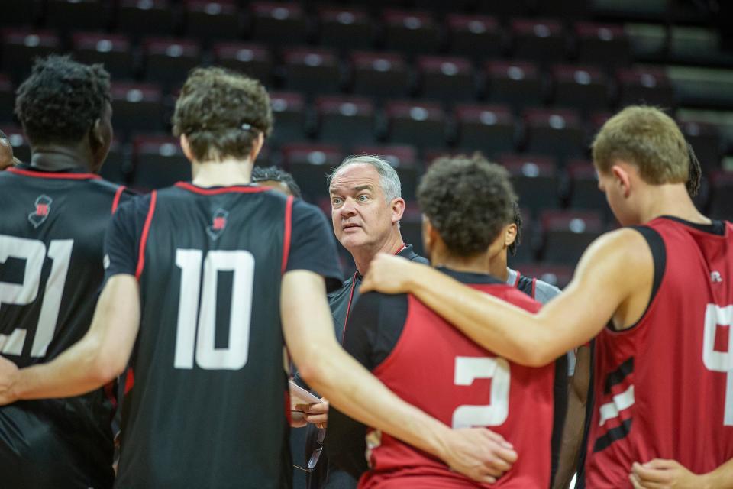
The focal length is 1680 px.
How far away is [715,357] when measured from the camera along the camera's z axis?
190 inches

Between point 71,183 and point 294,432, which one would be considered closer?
point 71,183

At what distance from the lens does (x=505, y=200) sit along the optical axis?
15.0 feet

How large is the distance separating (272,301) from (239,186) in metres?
0.37

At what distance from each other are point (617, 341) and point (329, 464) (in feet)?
6.61

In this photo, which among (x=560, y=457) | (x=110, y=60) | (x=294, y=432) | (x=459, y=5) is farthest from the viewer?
(x=459, y=5)

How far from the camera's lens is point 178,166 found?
52.5 ft

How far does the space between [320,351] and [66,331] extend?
3.22 feet

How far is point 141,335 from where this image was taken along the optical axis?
4551 mm

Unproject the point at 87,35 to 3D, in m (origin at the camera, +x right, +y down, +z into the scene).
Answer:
(-3.16, -2.36, 19.05)

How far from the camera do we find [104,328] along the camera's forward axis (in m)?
4.35

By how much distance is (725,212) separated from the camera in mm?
17125

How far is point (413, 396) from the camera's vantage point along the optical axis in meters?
4.47

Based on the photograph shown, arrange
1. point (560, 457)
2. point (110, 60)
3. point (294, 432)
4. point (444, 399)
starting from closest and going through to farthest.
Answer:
point (444, 399), point (560, 457), point (294, 432), point (110, 60)

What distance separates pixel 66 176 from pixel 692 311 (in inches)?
74.0

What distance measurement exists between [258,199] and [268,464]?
2.43ft

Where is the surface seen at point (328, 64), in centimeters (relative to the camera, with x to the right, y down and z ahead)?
(-44, -210, 1964)

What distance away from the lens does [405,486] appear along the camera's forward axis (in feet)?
14.4

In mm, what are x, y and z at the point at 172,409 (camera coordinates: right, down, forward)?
(-517, 440, 4484)

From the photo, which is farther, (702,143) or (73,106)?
(702,143)

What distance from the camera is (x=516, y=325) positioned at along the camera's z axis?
435 centimetres

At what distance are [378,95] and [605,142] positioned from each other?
15.1m

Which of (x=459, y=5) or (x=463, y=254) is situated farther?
(x=459, y=5)
